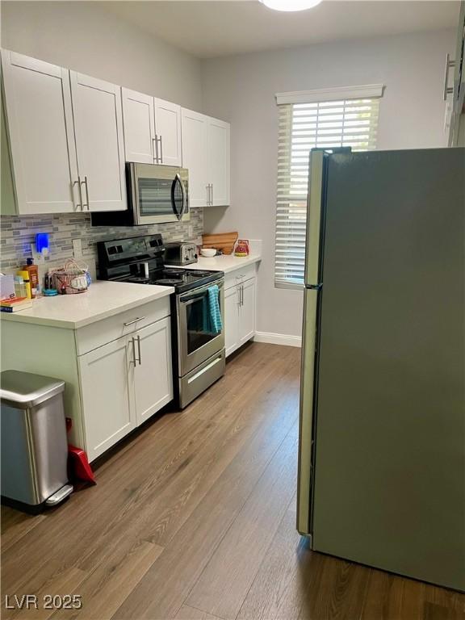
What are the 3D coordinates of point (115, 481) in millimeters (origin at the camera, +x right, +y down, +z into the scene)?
(-621, 913, 2355)

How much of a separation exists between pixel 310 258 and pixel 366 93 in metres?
2.74

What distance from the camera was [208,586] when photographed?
5.64 ft

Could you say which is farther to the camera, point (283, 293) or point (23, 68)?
point (283, 293)

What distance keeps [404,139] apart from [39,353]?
3.26 metres

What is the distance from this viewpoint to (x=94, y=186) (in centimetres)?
261

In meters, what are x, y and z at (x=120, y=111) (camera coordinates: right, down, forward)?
(-0.70, -1.24, 2.77)

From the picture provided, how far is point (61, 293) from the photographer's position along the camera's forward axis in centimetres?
266

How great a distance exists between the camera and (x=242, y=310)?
4.13 m

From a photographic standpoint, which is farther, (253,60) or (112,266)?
(253,60)

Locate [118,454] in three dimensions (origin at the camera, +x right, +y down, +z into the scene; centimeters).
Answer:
(-67, 85, 260)

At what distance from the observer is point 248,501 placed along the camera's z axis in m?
2.21

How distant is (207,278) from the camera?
10.6ft

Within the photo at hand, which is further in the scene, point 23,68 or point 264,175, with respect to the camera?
point 264,175

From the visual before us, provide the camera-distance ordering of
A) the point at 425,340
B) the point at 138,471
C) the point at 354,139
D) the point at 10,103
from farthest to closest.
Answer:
1. the point at 354,139
2. the point at 138,471
3. the point at 10,103
4. the point at 425,340

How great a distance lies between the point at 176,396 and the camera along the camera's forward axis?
3082 mm

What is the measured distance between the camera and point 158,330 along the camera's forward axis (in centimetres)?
281

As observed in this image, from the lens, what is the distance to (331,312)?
1676mm

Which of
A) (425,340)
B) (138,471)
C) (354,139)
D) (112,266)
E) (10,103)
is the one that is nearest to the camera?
(425,340)

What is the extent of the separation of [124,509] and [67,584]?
0.45 meters

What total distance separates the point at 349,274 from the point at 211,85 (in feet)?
11.1

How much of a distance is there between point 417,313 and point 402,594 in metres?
1.08

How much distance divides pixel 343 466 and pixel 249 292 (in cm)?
261
